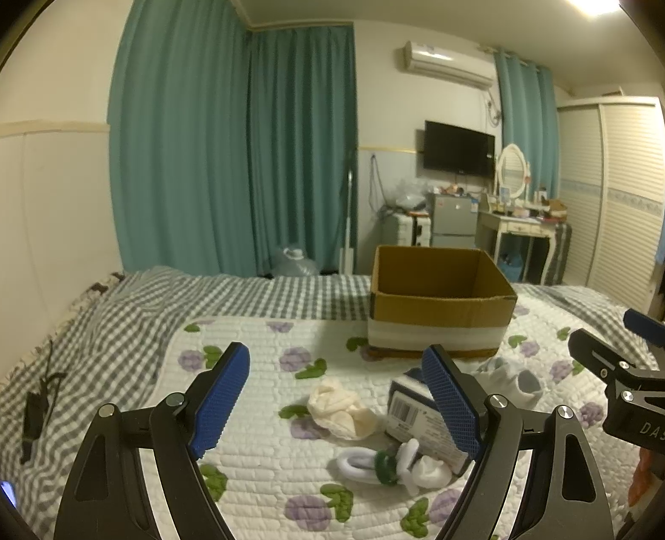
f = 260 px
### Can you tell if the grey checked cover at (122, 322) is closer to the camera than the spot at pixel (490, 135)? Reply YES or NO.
YES

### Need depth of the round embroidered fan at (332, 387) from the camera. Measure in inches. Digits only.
round embroidered fan not visible

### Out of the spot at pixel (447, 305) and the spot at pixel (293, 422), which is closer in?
spot at pixel (293, 422)

